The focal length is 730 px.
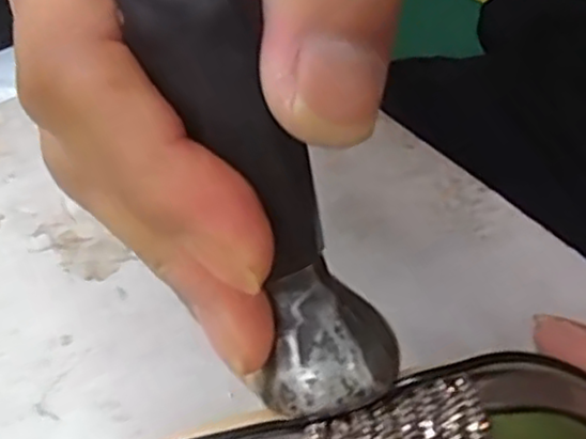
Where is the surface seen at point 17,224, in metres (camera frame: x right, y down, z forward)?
(-0.097, 0.002, 0.248)

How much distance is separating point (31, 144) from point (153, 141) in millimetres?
173

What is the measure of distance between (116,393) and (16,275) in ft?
0.180

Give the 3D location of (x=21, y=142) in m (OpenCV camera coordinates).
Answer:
(-0.105, -0.029, 0.270)

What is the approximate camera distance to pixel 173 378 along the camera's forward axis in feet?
0.722

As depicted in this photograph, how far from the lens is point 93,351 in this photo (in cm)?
22.3

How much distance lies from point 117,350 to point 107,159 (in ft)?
0.390

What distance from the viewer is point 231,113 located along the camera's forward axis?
123mm

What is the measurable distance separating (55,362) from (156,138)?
0.127 metres

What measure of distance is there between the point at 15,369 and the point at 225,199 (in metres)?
0.130

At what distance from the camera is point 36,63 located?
11.7 cm

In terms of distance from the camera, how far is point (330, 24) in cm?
11.4

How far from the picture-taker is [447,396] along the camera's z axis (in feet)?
0.484

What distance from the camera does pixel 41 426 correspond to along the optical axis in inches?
8.15

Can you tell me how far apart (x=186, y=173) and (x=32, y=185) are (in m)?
0.161

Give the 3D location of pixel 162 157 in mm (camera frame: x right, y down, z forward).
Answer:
(-22, -10, 118)

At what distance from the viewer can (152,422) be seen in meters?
0.212

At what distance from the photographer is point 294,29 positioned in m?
0.114
